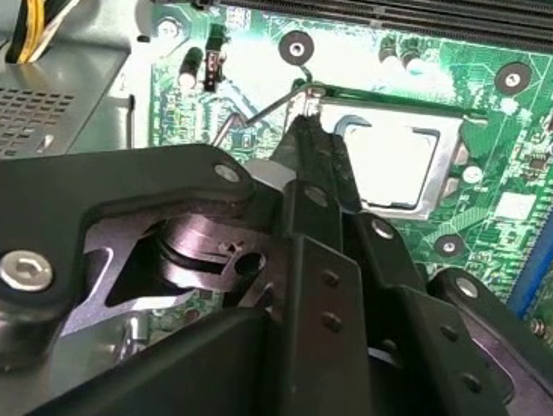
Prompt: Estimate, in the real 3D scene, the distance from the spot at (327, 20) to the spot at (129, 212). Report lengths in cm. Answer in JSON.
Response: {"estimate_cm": 12.5}

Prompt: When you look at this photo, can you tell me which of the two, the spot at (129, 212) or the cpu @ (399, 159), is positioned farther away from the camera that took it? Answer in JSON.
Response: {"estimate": "cpu @ (399, 159)"}

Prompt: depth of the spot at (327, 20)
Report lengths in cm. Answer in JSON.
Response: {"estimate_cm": 19.4}

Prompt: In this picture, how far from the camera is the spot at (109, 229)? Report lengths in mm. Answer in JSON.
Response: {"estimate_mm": 91}

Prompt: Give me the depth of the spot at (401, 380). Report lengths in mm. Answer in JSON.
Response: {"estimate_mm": 92}

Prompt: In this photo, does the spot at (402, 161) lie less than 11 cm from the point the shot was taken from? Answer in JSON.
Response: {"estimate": false}

